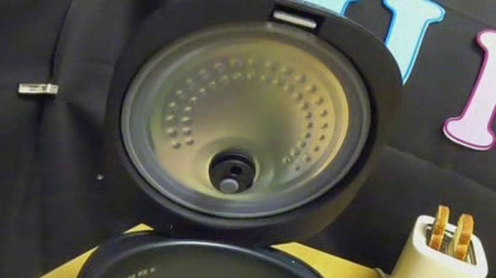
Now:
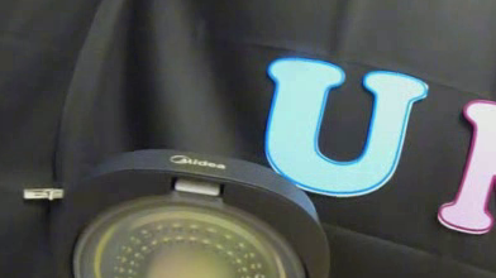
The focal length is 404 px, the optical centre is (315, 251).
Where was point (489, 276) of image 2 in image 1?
[486, 192]
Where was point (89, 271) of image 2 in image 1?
[139, 113]
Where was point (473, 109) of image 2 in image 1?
[486, 36]
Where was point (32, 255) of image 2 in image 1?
[19, 154]
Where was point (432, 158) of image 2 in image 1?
[442, 75]
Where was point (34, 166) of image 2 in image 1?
[33, 62]
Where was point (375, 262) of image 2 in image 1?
[378, 170]
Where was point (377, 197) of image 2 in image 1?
hidden
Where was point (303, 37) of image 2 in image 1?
out of view
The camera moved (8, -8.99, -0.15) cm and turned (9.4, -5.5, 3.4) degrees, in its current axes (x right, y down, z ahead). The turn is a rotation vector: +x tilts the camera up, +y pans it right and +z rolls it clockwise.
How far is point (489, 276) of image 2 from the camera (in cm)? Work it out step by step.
In image 1: (486, 192)
Lens distortion: too large to triangulate
Estimated depth ≈ 77.2 cm
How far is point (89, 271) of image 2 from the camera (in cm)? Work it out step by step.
In image 1: (139, 113)
Lens distortion: too large to triangulate
Estimated depth ≈ 31.0 cm
